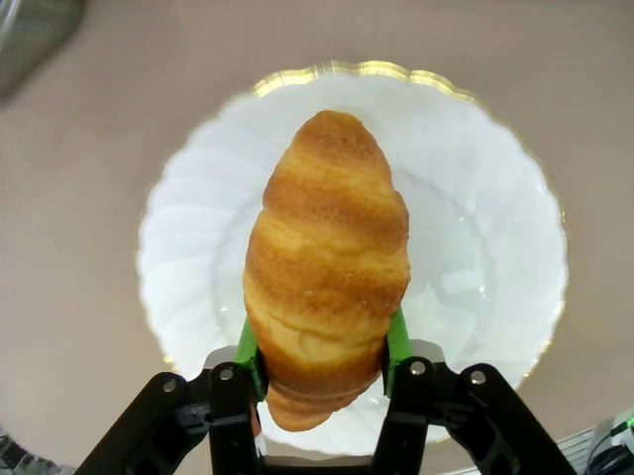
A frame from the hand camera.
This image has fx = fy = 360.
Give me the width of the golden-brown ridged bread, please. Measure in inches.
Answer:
2.1
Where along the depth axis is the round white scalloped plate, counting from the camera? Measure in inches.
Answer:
5.3
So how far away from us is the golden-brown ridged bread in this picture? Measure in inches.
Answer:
4.1
